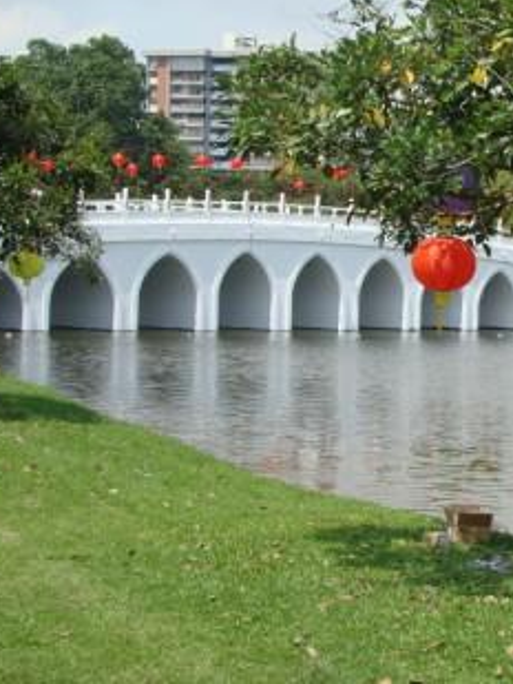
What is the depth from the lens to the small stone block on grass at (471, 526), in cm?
825.0
